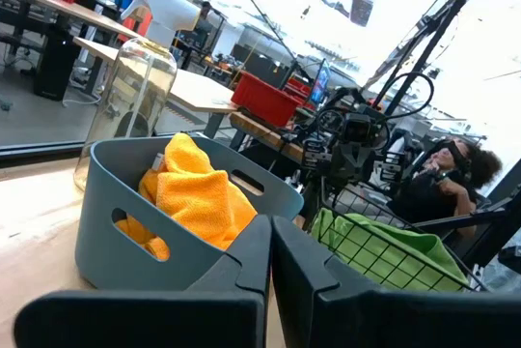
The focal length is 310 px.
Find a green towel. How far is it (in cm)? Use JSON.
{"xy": [356, 246], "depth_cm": 49.2}
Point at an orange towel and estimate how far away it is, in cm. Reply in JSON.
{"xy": [189, 189], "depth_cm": 31.0}
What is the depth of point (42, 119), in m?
2.69
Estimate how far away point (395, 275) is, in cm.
49.1
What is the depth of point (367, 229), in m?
0.50
